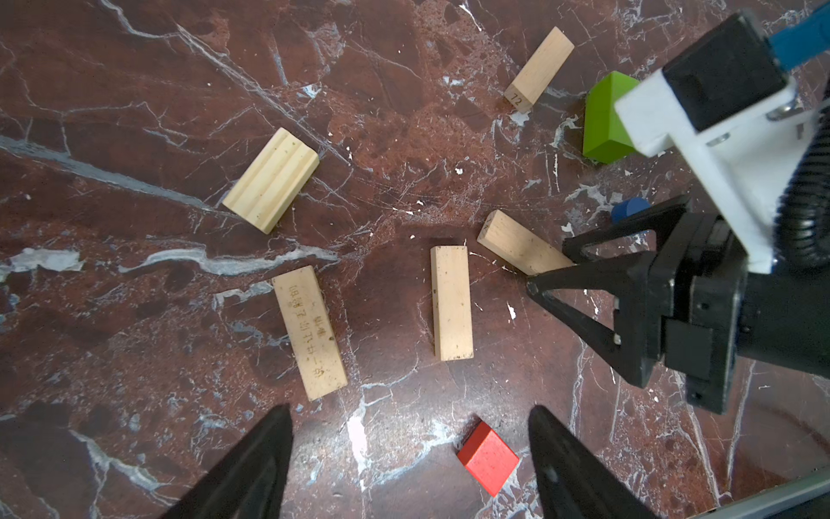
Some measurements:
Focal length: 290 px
Let me know the depth of the grooved pale block at column 260, row 197. [meters] Return JSON.
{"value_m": 0.186}
Do you think the red cube at column 488, row 458 or the lime-green block at column 606, row 145 is closer to the camera? Return JSON.
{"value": "red cube"}
what depth is the numbered plank at column 304, row 312 at
[meters] Return JSON.
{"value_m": 0.185}
How long is the numbered plank at column 304, row 312 from one end to the other in meters? Return JSON.
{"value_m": 0.075}
Need the grooved pale block at column 260, row 197's length. [meters] Return JSON.
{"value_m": 0.060}
How far apart, point to point, are the lime-green block at column 606, row 145 and the grooved pale block at column 260, row 197 in meters? Return JSON.
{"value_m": 0.275}
